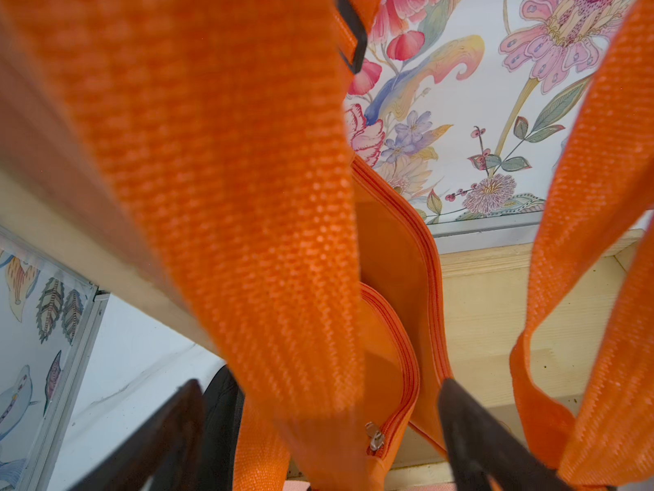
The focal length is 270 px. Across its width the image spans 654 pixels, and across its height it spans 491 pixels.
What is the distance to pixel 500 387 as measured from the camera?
36.0 cm

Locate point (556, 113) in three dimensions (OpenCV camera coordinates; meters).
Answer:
(0.317, -0.170, 0.383)

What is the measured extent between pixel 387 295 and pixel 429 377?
67 mm

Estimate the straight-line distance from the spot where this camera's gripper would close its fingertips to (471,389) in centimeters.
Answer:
34.6

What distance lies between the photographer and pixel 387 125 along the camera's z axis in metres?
0.35

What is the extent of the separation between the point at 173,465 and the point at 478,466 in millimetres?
86

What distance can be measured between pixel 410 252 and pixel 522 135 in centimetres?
32.6

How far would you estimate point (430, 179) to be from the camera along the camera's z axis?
438 mm

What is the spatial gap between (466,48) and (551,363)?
382 millimetres

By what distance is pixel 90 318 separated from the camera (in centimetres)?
45.2

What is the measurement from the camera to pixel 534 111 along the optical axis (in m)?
0.37

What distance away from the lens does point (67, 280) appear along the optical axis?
46.3 cm

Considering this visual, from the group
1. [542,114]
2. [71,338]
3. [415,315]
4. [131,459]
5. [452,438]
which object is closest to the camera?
[131,459]

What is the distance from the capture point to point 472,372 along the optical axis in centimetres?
36.9

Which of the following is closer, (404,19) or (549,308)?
(549,308)

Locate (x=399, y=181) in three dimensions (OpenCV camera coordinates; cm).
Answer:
(11.4, -9.4, 43.1)

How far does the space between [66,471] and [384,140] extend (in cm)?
55.5

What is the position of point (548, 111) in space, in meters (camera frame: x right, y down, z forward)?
(0.302, -0.171, 0.377)

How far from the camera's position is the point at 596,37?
308mm

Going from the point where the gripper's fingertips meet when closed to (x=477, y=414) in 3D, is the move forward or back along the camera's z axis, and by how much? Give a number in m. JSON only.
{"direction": "back", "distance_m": 0.019}

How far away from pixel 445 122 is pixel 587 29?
0.16 meters

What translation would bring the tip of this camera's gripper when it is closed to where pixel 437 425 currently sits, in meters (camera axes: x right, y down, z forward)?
(0.081, 0.073, 0.107)

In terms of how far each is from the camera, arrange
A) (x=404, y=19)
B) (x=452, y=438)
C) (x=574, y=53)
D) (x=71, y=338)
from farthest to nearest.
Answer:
(x=71, y=338), (x=574, y=53), (x=404, y=19), (x=452, y=438)

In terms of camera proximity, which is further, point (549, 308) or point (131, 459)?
point (549, 308)

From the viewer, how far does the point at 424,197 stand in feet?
1.53

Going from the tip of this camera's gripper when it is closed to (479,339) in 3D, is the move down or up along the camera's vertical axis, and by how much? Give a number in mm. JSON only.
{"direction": "down", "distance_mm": 73}

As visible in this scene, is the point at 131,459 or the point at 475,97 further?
the point at 475,97
